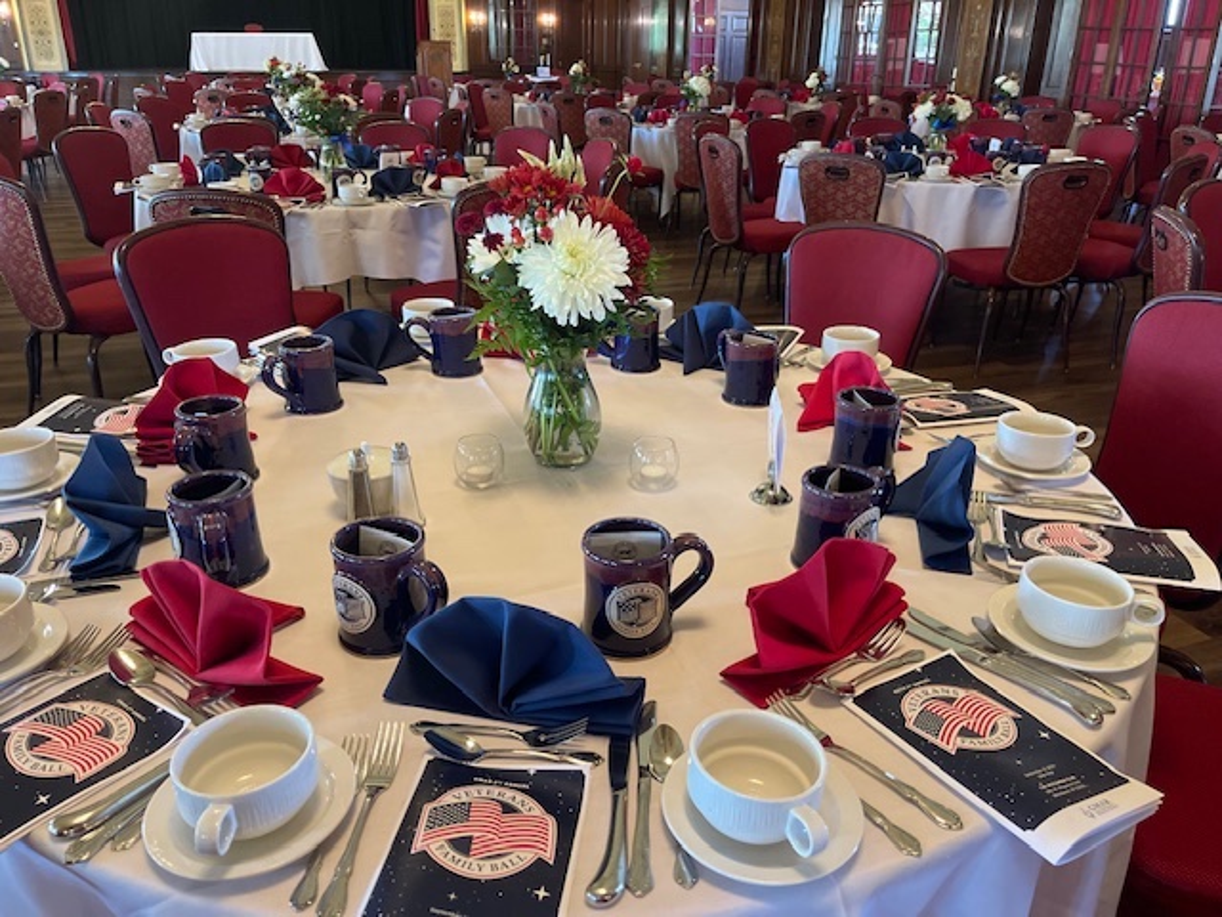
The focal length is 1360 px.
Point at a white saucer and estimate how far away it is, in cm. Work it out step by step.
Location: (256, 849)
Edge pixels: (153, 858), (352, 797)
Size in the image = sqrt((352 - 153)**2 + (858 - 797)**2) = 208 px
True size ~ 12.5 cm
Distance = focal length * true size / size in the image = 1360 * 12.5 / 208 = 81.7 cm
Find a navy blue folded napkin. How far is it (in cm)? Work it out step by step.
Location: (512, 669)
Edge pixels: (403, 648), (644, 696)
Size in the image = sqrt((644 - 403)**2 + (696 - 648)**2) = 246 px
True size ~ 16.9 cm
Distance = focal length * true size / size in the image = 1360 * 16.9 / 246 = 93.4 cm
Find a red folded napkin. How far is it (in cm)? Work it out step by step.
Location: (218, 635)
Edge pixels: (142, 577), (312, 692)
Size in the image = sqrt((312 - 142)**2 + (692 - 577)**2) = 205 px
True size ~ 14.6 cm
Distance = focal length * true size / size in the image = 1360 * 14.6 / 205 = 96.9 cm
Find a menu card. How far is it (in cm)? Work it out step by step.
Location: (1007, 759)
Edge pixels: (877, 686), (1129, 828)
Size in the image = sqrt((1129 - 877)**2 + (828 - 686)**2) = 289 px
True size ~ 18.9 cm
Distance = focal length * true size / size in the image = 1360 * 18.9 / 289 = 88.9 cm
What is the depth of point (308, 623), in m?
1.034
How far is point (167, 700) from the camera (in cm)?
94.6
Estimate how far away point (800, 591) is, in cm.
98.8
